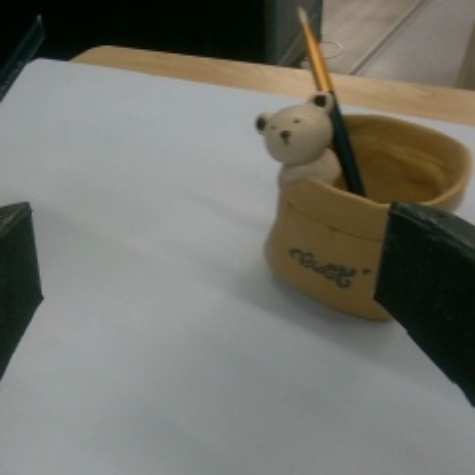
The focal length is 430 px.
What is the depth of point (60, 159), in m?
0.377
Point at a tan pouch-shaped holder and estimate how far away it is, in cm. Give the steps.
Location: (414, 163)
Opposite edges: (310, 294), (413, 125)
Apparent size = sqrt((413 - 310)^2 + (294 - 125)^2) = 198 px
True size: about 9.5 cm
Depth = focal length * true size / apparent size = 430 * 9.5 / 198 = 20.6 cm
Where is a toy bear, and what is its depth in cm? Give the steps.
Location: (295, 129)
Opposite edges: (294, 106), (300, 179)
Apparent size = sqrt((300 - 294)^2 + (179 - 106)^2) = 73 px
True size: about 3.0 cm
Depth = focal length * true size / apparent size = 430 * 3.0 / 73 = 17.7 cm
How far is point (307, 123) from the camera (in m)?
0.172
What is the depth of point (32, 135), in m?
0.417
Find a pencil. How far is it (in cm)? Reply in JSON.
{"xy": [343, 143], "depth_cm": 20.9}
